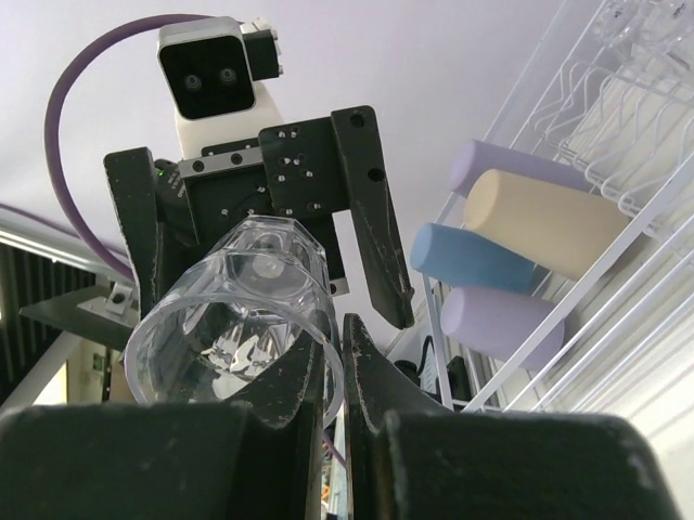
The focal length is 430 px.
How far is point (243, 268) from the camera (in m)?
0.128
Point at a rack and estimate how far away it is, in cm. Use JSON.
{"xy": [601, 118], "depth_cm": 50.5}
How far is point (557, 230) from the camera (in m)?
0.379
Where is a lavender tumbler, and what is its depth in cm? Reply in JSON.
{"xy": [488, 320], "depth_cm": 41.7}
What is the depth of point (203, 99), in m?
0.221
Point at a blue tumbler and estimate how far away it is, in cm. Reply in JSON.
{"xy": [451, 255], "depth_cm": 48.9}
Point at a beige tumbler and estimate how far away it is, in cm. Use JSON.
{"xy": [557, 226], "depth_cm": 37.8}
